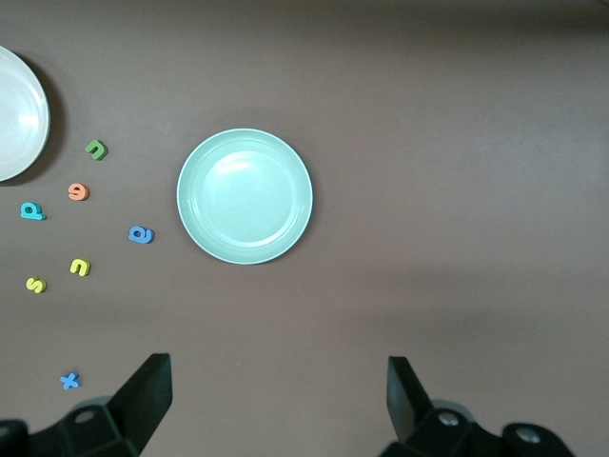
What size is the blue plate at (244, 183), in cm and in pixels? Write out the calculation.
True span ≈ 20.0 cm
Opposite edges: (245, 129), (245, 264)
Span in the image = 264 − 129 = 135 px
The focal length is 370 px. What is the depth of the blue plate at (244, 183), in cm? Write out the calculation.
Distance = focal length × true span / span in the image = 370 × 20.0 / 135 = 54.8 cm
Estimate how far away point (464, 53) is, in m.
0.546
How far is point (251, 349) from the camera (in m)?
0.594
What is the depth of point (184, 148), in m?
0.555
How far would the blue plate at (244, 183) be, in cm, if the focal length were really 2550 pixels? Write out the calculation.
Distance = focal length × true span / span in the image = 2550 × 20.0 / 135 = 377.8 cm
